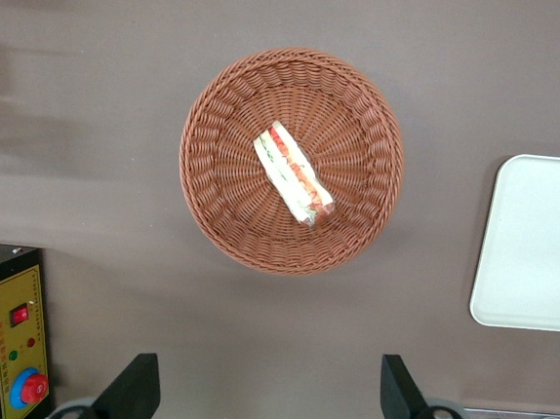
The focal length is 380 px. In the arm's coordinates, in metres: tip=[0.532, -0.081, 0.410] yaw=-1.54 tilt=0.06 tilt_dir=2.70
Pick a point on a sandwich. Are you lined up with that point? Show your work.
Sandwich: pixel (295, 186)
Spot straight below the gripper: (298, 214)
Gap right in the picture ≈ -0.002 m
Gap up in the picture ≈ 0.048 m
Picture right, in the arm's axes = (cos(yaw), sin(yaw)) = (cos(-1.54), sin(-1.54)) = (0.031, -1.000)
Picture up, in the arm's axes = (-sin(yaw), cos(yaw)) = (1.000, 0.031)
Move = gap right * picture right + gap up * picture up = -0.002 * (0.031, -1.000) + 0.048 * (1.000, 0.031) = (0.048, 0.003) m
Goal = tip + move = (0.532, -0.081) + (0.048, 0.003) = (0.580, -0.078) m
Distance to move = sqrt(0.048^2 + 0.003^2) = 0.048 m
Lined up (within 0.02 m)? 0.048 >= 0.02, so no
